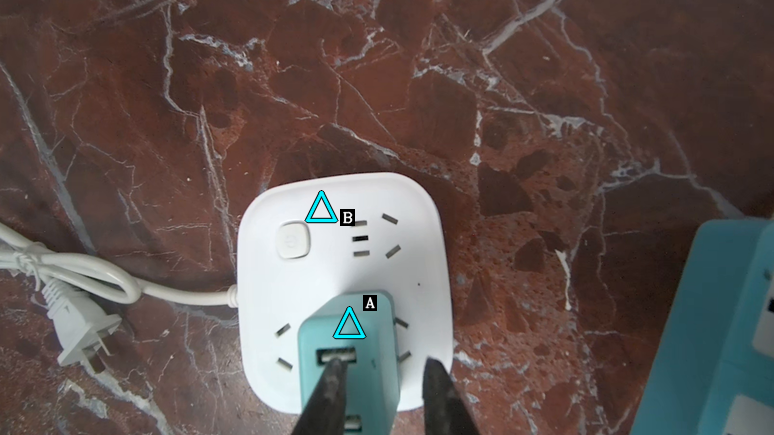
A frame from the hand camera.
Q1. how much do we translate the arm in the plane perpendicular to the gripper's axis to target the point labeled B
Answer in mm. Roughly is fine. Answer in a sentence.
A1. Adjust 26 mm left and 10 mm up.

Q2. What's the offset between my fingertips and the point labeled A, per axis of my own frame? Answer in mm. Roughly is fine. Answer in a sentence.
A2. Head 9 mm left, 7 mm up and 12 mm forward.

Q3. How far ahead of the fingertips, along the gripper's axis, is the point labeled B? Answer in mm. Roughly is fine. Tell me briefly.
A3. 73 mm in the pointing direction.

